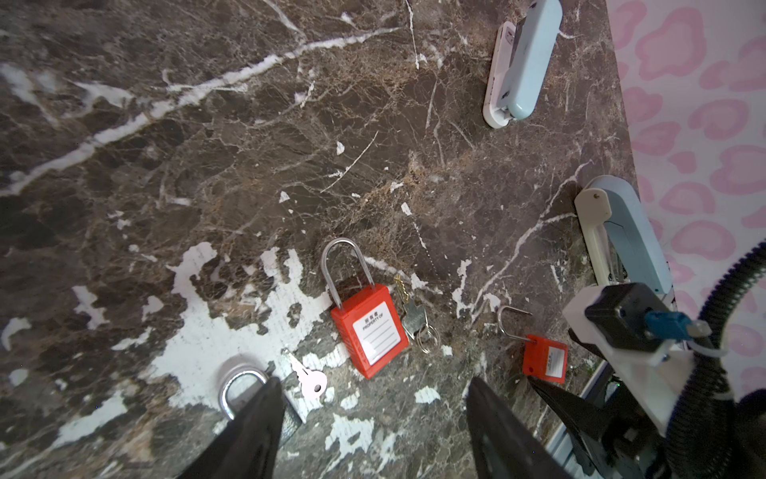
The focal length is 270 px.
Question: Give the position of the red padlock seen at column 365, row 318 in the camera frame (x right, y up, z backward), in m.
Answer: -0.005, -0.049, -0.176

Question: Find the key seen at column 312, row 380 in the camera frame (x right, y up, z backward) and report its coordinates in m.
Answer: -0.040, -0.087, -0.178

